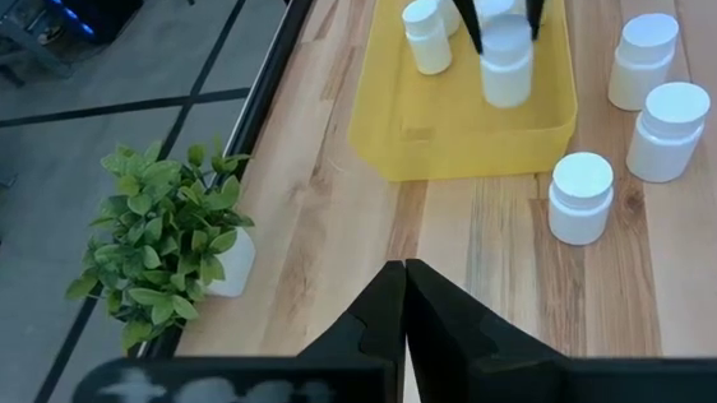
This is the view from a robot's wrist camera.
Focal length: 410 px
the depth at the point at (602, 278) in centimetres? A rough figure will do.
29 cm.

the depth at the point at (704, 255) in centimetres? A rough figure will do.
28 cm.

What's the straight distance from the point at (704, 255) over to the point at (449, 239) in centimetres? A rough figure will do.
18 cm.

How far would I have to move to get from the point at (47, 84) to the point at (4, 101) in a straight line in centimetres? A rough figure will do.
39 cm.

If you measured from the camera, would the point at (584, 249) or the point at (4, 101) be closer?
The point at (584, 249).

